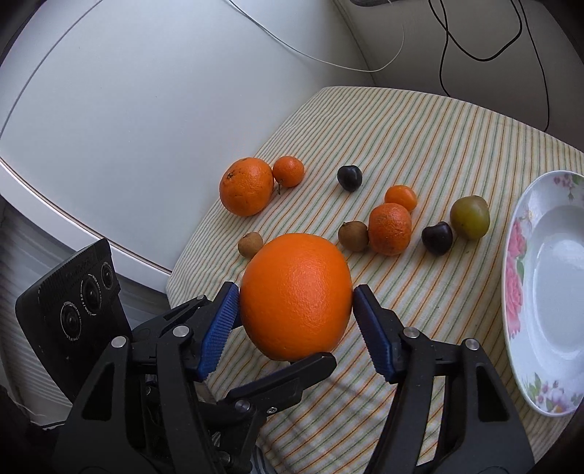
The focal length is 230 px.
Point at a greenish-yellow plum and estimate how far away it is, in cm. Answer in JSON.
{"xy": [469, 216], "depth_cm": 11.8}
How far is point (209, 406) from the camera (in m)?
0.068
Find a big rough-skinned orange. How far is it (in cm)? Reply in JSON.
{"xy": [246, 186], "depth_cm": 23.3}
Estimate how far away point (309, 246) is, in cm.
11.1
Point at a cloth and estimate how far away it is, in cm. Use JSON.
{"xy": [419, 120], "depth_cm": 20.5}
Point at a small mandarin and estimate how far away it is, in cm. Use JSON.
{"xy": [288, 171], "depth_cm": 24.2}
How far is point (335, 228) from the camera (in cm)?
20.1
